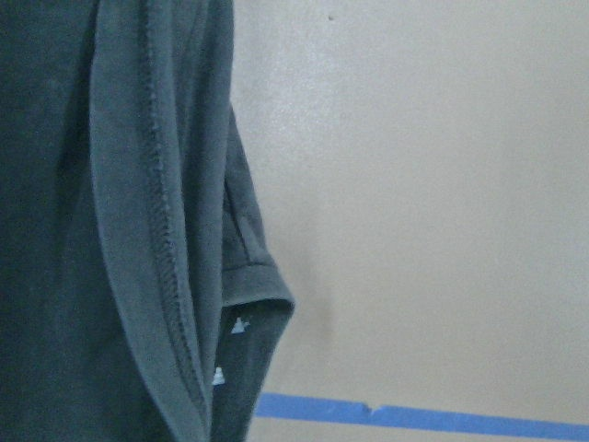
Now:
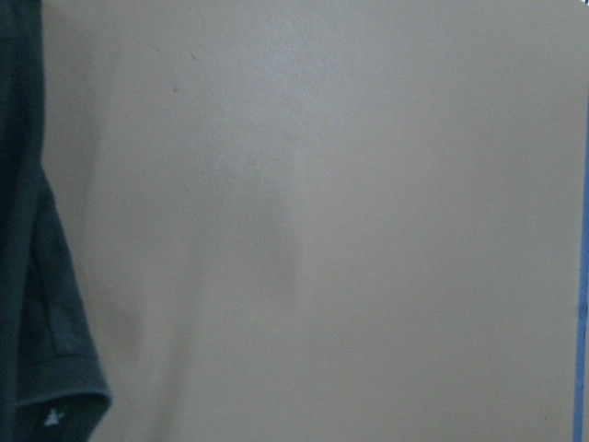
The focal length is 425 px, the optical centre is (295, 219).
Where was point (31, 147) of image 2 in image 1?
[225, 60]
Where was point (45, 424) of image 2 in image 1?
[232, 331]
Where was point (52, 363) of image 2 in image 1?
[246, 269]
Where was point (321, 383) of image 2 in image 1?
[460, 315]
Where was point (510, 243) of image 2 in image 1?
out of view
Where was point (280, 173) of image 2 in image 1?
[421, 109]
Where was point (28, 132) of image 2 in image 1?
[222, 44]
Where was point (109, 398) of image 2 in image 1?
[292, 307]
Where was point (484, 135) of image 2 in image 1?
out of view
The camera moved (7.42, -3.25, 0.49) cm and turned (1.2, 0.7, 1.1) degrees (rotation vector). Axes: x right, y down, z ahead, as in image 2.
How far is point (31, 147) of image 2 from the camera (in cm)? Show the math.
Same point in image 1: (225, 60)
Lens distortion: small
With the camera's turn undone = (225, 60) rotated by (-1.2, -0.7, -1.1) degrees = (217, 71)
Disparity in x = 217 − 31 = 186 px
Pixels from centre = 217 − 295 = -78 px
Depth = (focal length × move right − pixels from centre × move ahead) ÷ disparity = (425 × 7.42 − (-78) × 0.49) ÷ 186 = (3153.5 − (-38.22)) ÷ 186 = 3191.72 ÷ 186 = 17.2 cm
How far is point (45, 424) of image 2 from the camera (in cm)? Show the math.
Same point in image 1: (232, 331)
Lens distortion: small
With the camera's turn undone = (232, 331) rotated by (-1.2, -0.7, -1.1) degrees = (229, 342)
Disparity in x = 229 − 45 = 184 px
Pixels from centre = 229 − 295 = -66 px
Depth = (focal length × move right − pixels from centre × move ahead) ÷ disparity = (425 × 7.42 − (-66) × 0.49) ÷ 184 = (3153.5 − (-32.34)) ÷ 184 = 3185.84 ÷ 184 = 17.3 cm
